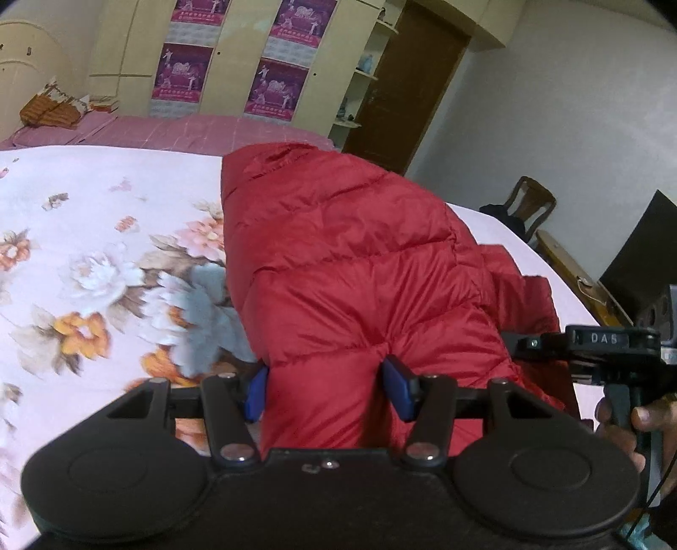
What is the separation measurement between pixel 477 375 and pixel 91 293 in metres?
0.339

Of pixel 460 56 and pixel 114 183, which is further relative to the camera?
pixel 460 56

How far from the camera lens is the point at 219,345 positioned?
0.277 metres

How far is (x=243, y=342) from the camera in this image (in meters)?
0.288

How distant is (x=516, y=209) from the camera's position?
2102mm

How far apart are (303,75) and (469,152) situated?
5.330 ft

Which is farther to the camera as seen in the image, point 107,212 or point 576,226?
point 576,226

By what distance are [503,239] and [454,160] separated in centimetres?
230.4

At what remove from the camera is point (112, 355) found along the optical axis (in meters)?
0.222

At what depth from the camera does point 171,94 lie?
1810 mm

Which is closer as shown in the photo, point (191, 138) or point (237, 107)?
point (191, 138)

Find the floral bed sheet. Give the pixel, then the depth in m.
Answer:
(85, 237), 0.303 m

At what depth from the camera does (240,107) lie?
2074 millimetres

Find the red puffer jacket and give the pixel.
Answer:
(356,271)

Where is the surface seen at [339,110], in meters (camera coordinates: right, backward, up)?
(0.101, -2.560, 1.606)

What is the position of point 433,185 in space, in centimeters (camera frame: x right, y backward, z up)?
(108.4, -304.5, 105.9)

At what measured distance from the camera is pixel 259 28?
64.99 inches

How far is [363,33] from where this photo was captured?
1840 millimetres

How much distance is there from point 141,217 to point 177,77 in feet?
7.077
